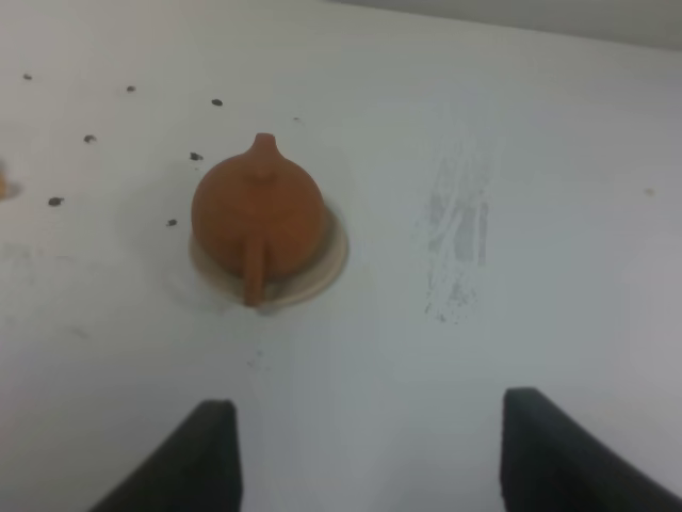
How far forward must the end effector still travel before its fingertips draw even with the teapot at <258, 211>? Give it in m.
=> 0.279 meters
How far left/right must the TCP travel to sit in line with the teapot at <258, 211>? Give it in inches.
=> left by 2.1 inches
